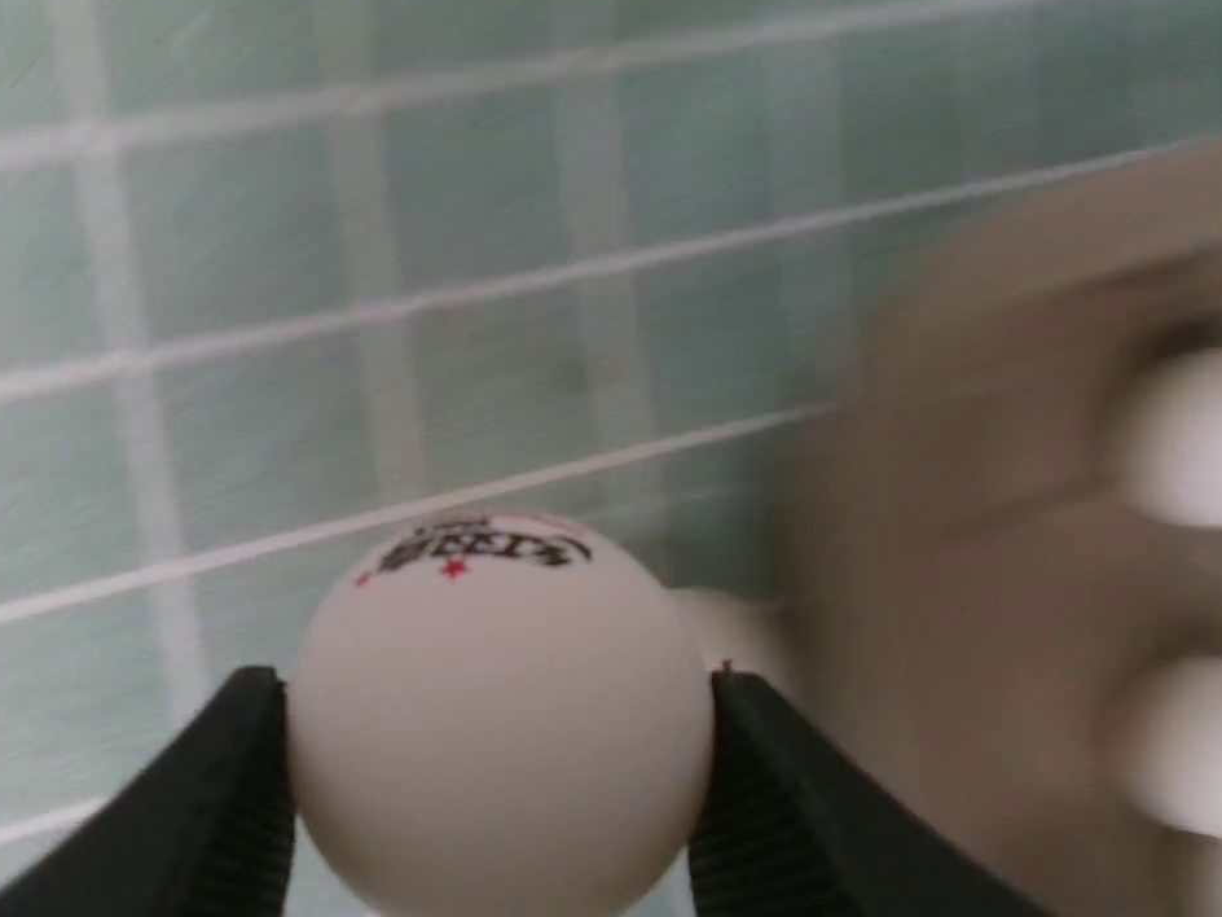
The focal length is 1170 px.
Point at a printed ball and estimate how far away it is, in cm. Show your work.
Position in the image: (500, 685)
Edge pixels: (289, 714), (712, 714)
Apparent size = 712 - 289 = 423 px
Real size ≈ 3.9 cm
Depth = focal length * real size / apparent size = 1170 * 3.9 / 423 = 10.8 cm
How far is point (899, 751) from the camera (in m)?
0.243
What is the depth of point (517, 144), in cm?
22.2
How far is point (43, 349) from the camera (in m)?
0.206
